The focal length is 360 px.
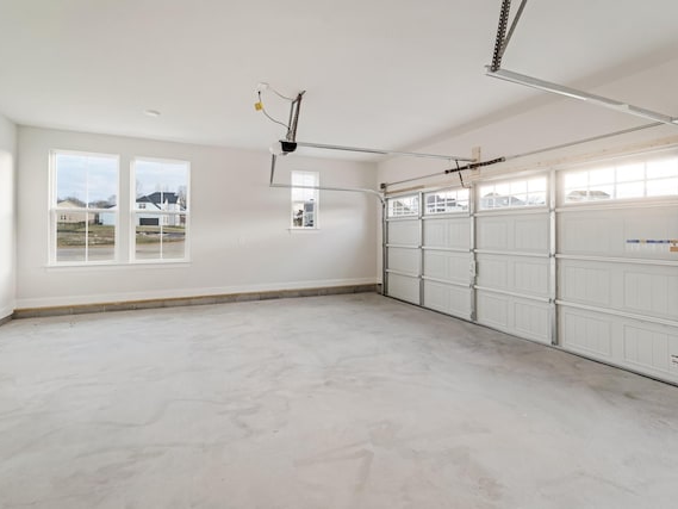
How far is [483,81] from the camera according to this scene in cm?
353

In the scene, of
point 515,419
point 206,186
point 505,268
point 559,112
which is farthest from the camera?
point 206,186

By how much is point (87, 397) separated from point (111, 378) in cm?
37

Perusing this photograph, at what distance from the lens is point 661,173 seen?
3.08 metres

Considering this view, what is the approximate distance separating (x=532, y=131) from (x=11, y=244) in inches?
280

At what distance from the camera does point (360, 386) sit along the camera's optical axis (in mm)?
2969

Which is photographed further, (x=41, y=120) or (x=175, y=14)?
(x=41, y=120)

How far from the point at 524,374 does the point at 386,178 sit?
4.99 metres

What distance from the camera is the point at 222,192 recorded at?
658 centimetres

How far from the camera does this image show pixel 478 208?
5.02m

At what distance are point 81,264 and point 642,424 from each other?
23.0ft

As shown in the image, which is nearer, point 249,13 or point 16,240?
point 249,13

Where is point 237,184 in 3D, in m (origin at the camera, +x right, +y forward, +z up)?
(-1.84, 6.68, 1.29)

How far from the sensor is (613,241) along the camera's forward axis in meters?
3.42

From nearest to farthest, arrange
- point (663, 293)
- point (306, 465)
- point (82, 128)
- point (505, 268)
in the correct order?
point (306, 465), point (663, 293), point (505, 268), point (82, 128)

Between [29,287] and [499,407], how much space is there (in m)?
6.47

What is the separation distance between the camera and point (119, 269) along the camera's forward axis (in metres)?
5.99

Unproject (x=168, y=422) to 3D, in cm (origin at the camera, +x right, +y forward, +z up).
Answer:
(-112, 244, -111)

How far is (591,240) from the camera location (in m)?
3.61

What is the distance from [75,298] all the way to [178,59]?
437cm

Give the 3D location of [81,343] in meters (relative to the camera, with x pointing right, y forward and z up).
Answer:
(-2.90, 4.21, -1.01)

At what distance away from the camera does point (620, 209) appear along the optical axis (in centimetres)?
336

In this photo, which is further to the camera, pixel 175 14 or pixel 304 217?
pixel 304 217
